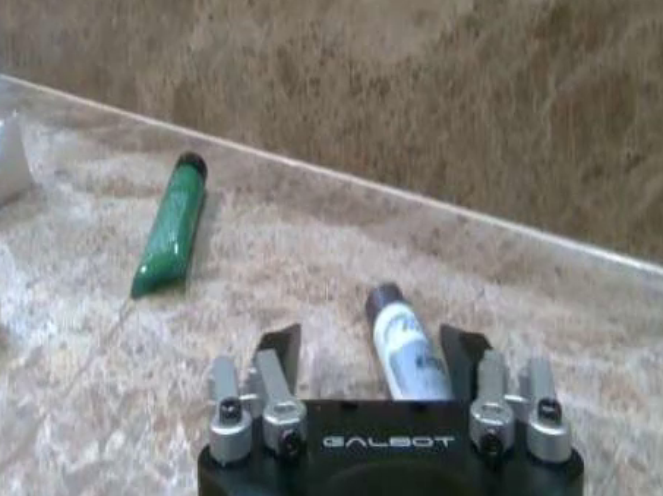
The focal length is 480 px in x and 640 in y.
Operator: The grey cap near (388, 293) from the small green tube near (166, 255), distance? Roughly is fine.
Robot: 0.13 m
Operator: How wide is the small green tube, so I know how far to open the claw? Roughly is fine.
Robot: 0.03 m
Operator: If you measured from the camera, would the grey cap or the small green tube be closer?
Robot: the grey cap
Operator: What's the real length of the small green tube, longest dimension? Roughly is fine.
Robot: 0.09 m
